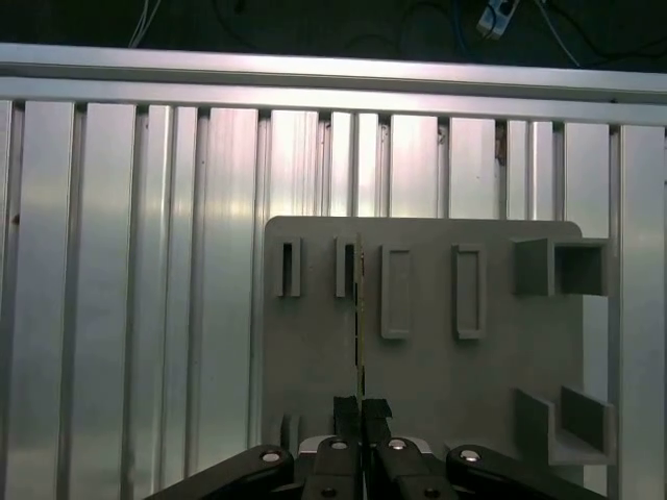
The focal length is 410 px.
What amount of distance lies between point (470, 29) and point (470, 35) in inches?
0.70

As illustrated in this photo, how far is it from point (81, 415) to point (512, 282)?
0.29 m

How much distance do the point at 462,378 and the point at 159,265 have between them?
20.7 centimetres

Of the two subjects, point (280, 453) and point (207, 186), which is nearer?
point (280, 453)

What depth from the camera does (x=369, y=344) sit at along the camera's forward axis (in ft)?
0.85

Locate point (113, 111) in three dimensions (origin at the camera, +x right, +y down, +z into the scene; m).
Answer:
(-0.143, -0.095, 0.268)

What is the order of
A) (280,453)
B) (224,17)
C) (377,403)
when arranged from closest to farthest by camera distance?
(280,453), (377,403), (224,17)

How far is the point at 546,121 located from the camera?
0.28 metres

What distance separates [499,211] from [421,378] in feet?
0.40

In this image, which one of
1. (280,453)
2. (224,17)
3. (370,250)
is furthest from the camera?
(224,17)

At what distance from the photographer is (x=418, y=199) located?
0.27m

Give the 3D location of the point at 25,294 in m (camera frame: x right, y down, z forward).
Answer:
(-0.196, 0.024, 0.262)

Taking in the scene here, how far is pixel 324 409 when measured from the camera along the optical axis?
257mm

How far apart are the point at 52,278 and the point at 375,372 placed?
0.21m

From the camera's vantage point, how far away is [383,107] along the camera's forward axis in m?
0.28

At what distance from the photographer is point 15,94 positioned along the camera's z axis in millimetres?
265

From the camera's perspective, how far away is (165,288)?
26.6 centimetres

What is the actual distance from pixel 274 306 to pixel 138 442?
12.3 centimetres

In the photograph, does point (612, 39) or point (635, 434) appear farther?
point (612, 39)

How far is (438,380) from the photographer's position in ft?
0.86

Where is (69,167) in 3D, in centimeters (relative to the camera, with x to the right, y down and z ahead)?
(-17.1, -5.8, 26.6)

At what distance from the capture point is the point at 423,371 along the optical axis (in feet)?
0.86

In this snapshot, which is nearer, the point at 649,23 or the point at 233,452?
the point at 233,452
